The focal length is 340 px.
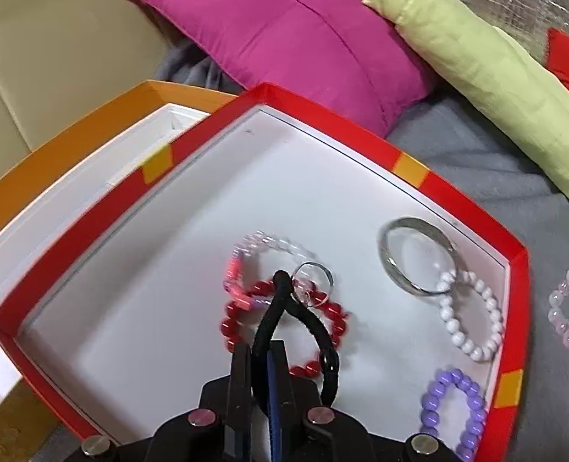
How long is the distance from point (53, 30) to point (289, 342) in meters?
0.443

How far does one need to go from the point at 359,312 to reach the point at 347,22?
330 millimetres

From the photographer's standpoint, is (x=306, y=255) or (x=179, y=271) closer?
(x=179, y=271)

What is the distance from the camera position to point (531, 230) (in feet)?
0.948

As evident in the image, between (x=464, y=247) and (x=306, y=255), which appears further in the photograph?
(x=464, y=247)

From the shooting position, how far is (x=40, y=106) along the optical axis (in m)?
0.289

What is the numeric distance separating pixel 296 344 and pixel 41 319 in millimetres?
141

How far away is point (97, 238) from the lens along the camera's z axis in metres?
0.174

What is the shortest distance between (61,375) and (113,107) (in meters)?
0.299

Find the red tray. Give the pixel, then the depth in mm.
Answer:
[462,209], 250 mm

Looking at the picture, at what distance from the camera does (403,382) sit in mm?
168

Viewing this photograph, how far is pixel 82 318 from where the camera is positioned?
0.152 metres

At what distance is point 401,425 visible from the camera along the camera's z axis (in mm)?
152

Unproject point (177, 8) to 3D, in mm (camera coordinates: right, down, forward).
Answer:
(-116, -266, 321)

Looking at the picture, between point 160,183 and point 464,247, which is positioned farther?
point 464,247

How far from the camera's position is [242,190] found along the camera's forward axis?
224 millimetres

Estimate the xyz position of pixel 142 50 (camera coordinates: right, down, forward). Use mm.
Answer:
(-183, -250, 383)

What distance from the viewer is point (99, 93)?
0.343m
